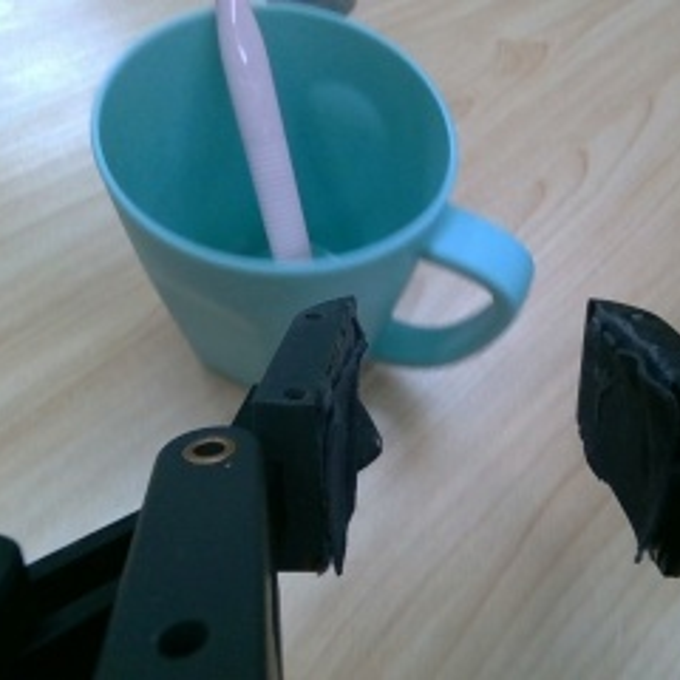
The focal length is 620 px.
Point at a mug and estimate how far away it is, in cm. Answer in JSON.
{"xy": [236, 199], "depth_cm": 21.8}
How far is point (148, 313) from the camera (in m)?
0.231
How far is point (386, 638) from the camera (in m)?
0.196
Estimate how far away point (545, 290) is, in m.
0.268
